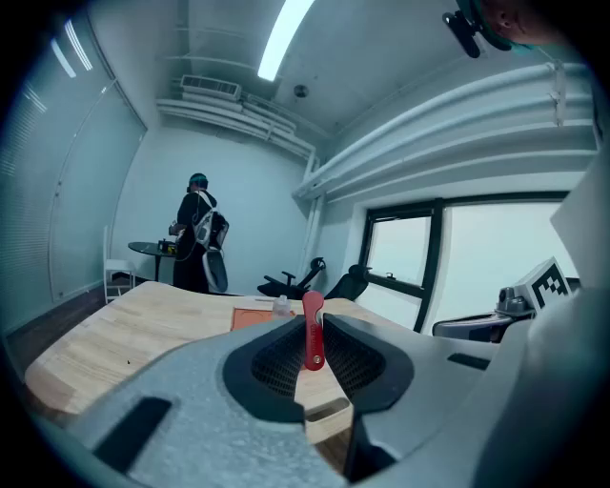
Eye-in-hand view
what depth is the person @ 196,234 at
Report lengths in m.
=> roughly 1.13 meters
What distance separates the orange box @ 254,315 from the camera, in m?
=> roughly 0.47 meters
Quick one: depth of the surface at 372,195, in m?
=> roughly 1.54 meters
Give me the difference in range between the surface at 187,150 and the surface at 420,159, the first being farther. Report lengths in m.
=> roughly 0.62 meters
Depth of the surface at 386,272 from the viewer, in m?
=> roughly 1.52 meters
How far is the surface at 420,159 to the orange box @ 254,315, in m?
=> roughly 1.58 meters
